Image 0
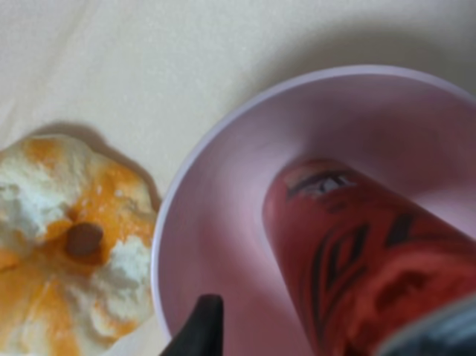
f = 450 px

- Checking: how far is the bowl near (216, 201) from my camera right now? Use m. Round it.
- 0.21 meters.
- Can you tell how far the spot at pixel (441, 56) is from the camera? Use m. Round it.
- 0.23 meters.
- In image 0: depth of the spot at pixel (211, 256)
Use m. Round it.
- 0.22 meters.
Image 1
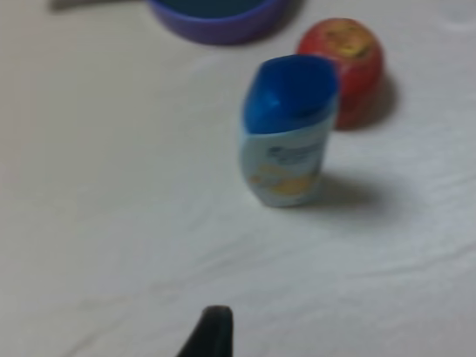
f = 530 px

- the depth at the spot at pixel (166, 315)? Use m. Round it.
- 0.38 meters.
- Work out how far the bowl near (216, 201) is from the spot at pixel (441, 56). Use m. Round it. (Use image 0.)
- 0.13 meters.
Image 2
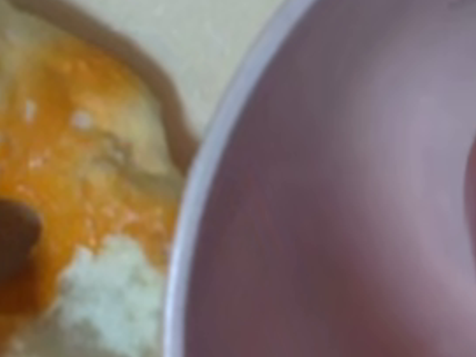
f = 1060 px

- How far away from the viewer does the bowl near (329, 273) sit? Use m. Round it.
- 0.19 meters.
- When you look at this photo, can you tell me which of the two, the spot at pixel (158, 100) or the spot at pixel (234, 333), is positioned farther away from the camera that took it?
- The spot at pixel (158, 100).
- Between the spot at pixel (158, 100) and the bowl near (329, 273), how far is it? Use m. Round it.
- 0.05 meters.
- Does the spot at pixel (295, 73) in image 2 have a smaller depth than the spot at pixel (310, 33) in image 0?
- Yes.
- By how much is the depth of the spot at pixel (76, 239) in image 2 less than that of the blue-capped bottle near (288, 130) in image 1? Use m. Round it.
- 0.07 meters.
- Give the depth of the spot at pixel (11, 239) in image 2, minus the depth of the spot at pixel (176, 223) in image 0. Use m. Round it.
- 0.03 meters.
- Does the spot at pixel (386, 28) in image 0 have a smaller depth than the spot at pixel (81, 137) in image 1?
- Yes.
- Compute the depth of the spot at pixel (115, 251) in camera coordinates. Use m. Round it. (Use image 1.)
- 0.40 meters.
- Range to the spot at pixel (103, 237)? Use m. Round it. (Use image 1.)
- 0.40 meters.
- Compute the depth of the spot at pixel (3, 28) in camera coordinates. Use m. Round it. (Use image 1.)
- 0.48 meters.
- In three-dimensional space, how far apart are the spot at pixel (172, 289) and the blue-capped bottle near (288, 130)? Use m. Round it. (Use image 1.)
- 0.17 meters.
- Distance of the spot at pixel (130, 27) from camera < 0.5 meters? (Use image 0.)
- Yes.
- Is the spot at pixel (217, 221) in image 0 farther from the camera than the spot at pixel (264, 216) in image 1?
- No.
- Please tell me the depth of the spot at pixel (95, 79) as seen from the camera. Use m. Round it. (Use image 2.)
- 0.20 meters.
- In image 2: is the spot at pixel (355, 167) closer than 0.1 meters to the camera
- No.
